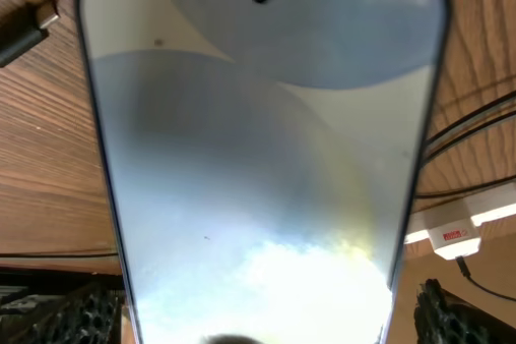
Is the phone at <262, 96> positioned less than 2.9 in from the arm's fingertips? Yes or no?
yes
